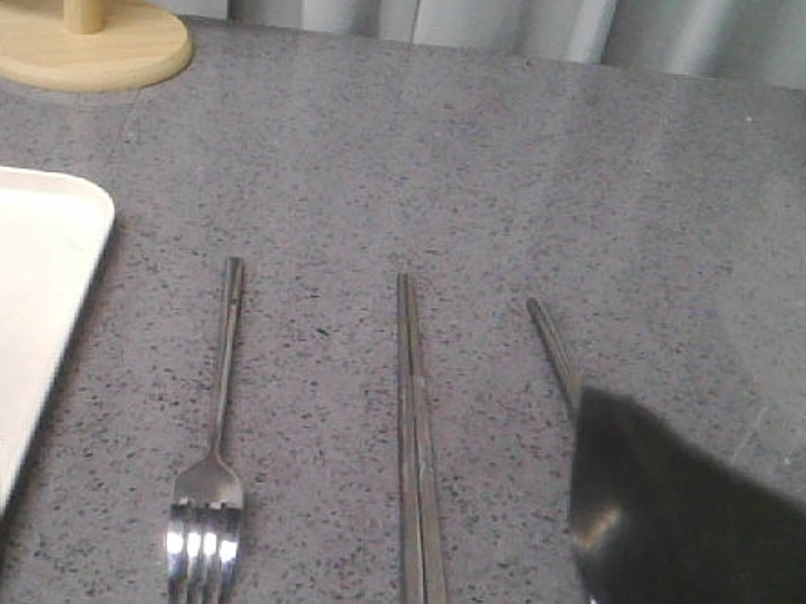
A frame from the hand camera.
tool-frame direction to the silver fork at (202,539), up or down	down
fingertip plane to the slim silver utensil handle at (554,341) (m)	0.26
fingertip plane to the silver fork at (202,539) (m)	0.15
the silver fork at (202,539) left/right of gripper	left
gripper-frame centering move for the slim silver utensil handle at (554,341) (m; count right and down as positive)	[+0.12, +0.11]
